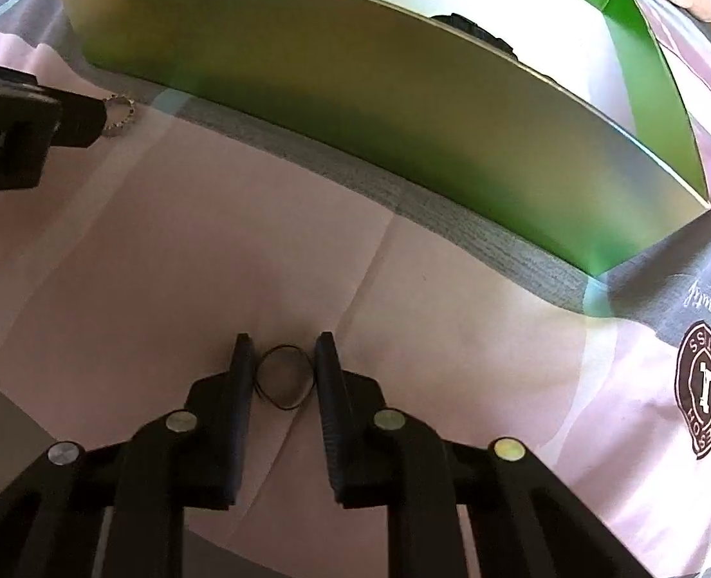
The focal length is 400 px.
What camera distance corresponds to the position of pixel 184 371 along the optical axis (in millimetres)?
117

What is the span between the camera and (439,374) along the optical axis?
0.446 feet

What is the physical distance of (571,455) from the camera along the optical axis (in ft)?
0.453

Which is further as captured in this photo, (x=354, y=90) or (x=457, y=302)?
(x=457, y=302)

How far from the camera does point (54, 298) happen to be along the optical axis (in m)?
0.112

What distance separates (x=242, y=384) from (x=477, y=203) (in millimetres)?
112

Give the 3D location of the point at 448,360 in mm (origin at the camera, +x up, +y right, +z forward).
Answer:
(-25, 33, 138)

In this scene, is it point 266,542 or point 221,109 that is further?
point 221,109

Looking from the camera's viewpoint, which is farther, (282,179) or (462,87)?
(282,179)

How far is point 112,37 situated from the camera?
12.1 cm

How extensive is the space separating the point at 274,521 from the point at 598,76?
0.293m

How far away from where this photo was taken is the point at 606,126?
94mm

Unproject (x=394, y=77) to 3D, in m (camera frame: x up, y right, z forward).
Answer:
(0.064, 0.014, 0.110)

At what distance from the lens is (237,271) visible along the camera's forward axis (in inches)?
5.14

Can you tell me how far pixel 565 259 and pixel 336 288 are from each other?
105mm

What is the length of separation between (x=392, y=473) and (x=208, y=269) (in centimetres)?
9.1

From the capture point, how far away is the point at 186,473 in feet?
0.217

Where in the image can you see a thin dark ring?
(285, 385)
